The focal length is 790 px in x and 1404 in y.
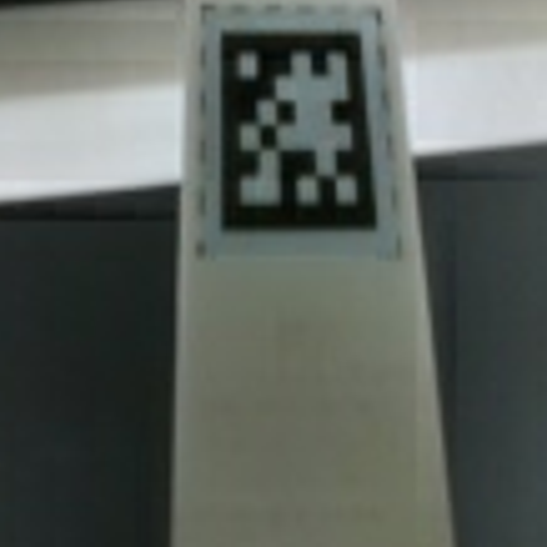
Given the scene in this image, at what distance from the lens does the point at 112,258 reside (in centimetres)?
28.9

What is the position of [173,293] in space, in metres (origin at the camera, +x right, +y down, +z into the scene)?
(-0.038, 0.004, 0.298)

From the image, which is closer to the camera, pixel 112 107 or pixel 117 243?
pixel 112 107

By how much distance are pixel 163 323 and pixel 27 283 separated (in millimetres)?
50

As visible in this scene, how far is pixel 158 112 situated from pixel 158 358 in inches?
3.51

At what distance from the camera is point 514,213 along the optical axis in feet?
0.970

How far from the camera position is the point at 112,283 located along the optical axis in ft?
0.964

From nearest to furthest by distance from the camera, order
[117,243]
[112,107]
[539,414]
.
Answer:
[112,107] → [117,243] → [539,414]

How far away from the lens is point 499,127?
0.801ft

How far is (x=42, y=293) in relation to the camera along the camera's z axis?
0.294 m

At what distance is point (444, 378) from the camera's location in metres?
0.326

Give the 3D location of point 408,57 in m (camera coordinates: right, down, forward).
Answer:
(0.040, -0.036, 0.234)

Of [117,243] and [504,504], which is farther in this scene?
[504,504]

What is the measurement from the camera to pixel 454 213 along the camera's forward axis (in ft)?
0.963

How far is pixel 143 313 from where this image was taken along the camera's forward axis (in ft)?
0.987

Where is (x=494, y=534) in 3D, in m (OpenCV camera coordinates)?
(0.101, 0.067, 0.366)

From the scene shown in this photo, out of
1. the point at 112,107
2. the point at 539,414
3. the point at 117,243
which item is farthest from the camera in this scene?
the point at 539,414

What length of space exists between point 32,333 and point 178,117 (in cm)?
9.9

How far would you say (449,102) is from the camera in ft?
0.786

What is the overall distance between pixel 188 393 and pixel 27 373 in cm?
24.0

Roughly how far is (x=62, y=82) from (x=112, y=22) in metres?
0.020

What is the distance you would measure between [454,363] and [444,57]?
0.355 feet
